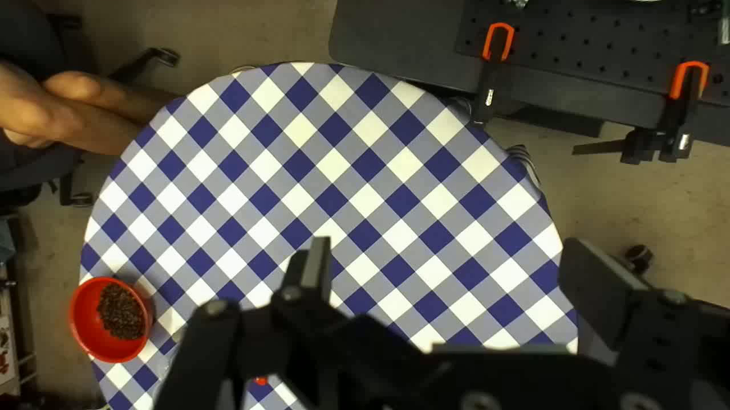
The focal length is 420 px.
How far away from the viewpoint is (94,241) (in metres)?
0.819

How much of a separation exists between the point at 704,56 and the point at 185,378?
0.599m

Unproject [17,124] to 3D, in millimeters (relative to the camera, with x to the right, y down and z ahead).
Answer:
(-713, -167, 860)

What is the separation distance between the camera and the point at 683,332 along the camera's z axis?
9.6 centimetres

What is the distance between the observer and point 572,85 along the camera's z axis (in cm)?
49.9

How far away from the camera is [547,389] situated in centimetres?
8.5

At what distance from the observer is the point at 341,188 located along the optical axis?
0.719m

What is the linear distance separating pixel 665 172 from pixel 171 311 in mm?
1438

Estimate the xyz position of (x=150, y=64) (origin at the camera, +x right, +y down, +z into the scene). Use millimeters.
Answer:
(-787, -523, 1536)

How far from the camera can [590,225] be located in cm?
138.4

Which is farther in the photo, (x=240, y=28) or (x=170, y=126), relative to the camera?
(x=240, y=28)

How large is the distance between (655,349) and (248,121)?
71.7 centimetres

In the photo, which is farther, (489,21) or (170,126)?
(170,126)

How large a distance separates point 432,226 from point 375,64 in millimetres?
287

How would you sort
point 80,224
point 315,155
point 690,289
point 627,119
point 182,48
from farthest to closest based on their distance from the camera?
point 80,224
point 182,48
point 690,289
point 315,155
point 627,119

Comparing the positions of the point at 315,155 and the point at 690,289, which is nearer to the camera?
the point at 315,155

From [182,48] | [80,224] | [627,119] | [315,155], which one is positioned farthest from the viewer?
[80,224]

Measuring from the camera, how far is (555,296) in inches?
26.92

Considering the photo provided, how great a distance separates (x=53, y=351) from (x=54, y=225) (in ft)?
1.923

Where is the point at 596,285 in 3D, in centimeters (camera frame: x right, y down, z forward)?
(7.6, 2.6, 13.7)

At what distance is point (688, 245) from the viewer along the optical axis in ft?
4.351

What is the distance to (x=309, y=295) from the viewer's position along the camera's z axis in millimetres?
116

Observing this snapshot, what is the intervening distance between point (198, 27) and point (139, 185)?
3.058 feet
